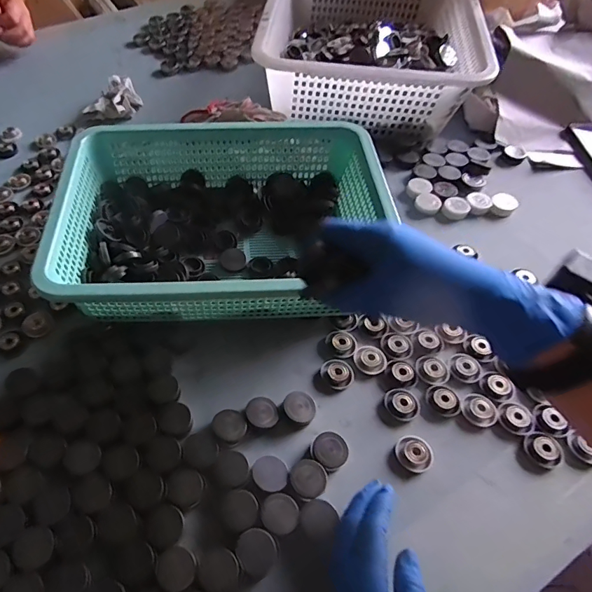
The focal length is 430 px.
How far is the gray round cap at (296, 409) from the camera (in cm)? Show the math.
Opposite edges: (298, 391), (299, 426)
True size ≈ 3.5 cm
Apparent size = √((299 − 298)² + (426 − 391)²) = 35 px
Depth = focal length × true size / apparent size = 430 × 3.5 / 35 = 43.0 cm
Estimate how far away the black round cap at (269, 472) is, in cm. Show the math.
Opposite edges: (269, 455), (269, 493)
True size ≈ 3.4 cm
Apparent size = 493 − 455 = 38 px
Depth = focal length × true size / apparent size = 430 × 3.4 / 38 = 38.5 cm
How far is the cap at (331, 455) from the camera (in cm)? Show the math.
Opposite edges: (316, 437), (344, 463)
True size ≈ 3.7 cm
Apparent size = √((344 − 316)² + (463 − 437)²) = 38 px
Depth = focal length × true size / apparent size = 430 × 3.7 / 38 = 41.9 cm
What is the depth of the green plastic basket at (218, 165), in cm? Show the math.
Opposite edges: (46, 222), (399, 220)
True size ≈ 42.0 cm
Apparent size = √((399 − 46)² + (222 − 220)²) = 353 px
Depth = focal length × true size / apparent size = 430 × 42.0 / 353 = 51.2 cm
